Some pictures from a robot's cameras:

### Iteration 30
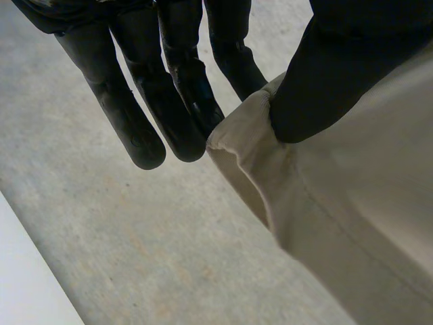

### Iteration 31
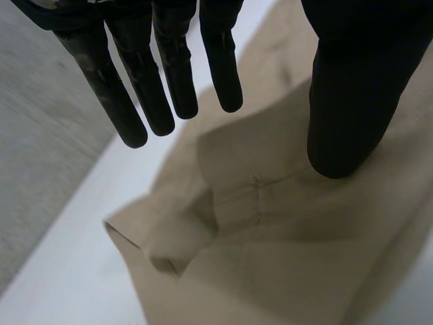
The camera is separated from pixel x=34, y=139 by 44.9 cm.
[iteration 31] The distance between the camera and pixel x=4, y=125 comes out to 42.3 cm.
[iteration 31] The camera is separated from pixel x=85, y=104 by 50.9 cm.
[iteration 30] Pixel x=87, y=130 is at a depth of 84.0 cm.
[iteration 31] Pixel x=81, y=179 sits 49.6 cm from the camera.
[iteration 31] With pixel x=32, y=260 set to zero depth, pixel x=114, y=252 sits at -10.6 cm.
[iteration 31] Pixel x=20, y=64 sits 44.1 cm from the camera.
